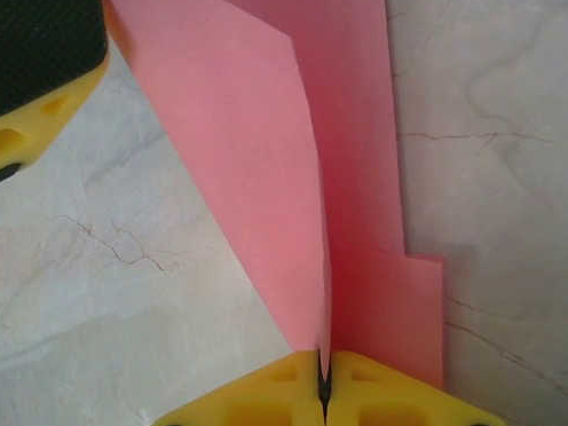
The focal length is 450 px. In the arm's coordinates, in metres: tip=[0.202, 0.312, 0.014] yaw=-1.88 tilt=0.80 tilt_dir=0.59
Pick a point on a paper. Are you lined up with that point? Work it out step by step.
Paper: at (251, 36)
Spot straight below the gripper: (343, 368)
Gap right in the image ≈ -0.020 m
Gap up in the image ≈ 0.075 m
Image right, in the arm's axes = (cos(yaw), sin(yaw)) = (cos(-1.88), sin(-1.88)) = (-0.304, -0.953)
Image up, in the arm's axes = (-sin(yaw), cos(yaw)) = (0.953, -0.304)
Move = gap right * image right + gap up * image up = -0.020 * (-0.304, -0.953) + 0.075 * (0.953, -0.304) = (0.078, -0.004) m
Target = tip + move = (0.202, 0.312) + (0.078, -0.004) = (0.280, 0.308) m
Length of the move = sqrt(0.078^2 + (-0.004)^2) = 0.078 m
Lined up (within 0.02 m)? 0.078 >= 0.02, so no
